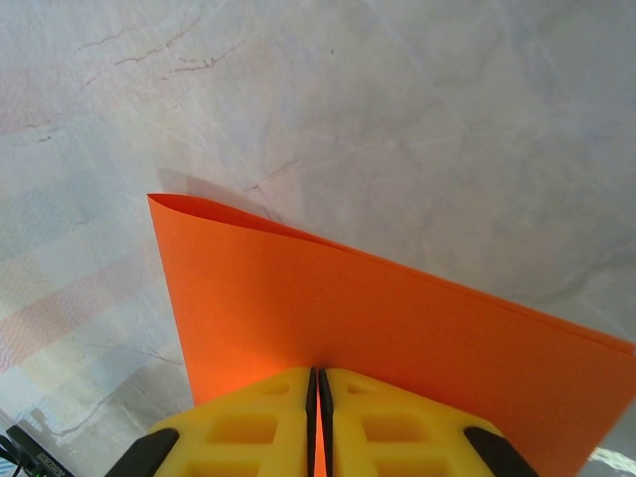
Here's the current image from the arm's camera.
Which one is closer up, the spot at (102, 101) or the spot at (395, 270)?
Answer:
the spot at (395, 270)
Which one is closer up, the spot at (177, 180) or the spot at (364, 116)?
Answer:
the spot at (364, 116)
Tell me if the spot at (240, 141) is nearer to the camera than 3 centimeters.
Answer:
no
what is distance of the doubled sheet at pixel (397, 318) to the camera
Answer in cm.
Answer:
7.1 centimeters
Guess how far the spot at (528, 404) is from the lens. Answer in cm.
Answer:
6.5 centimeters
The spot at (467, 280) — depth, in cm?
Answer:
6.1 centimeters
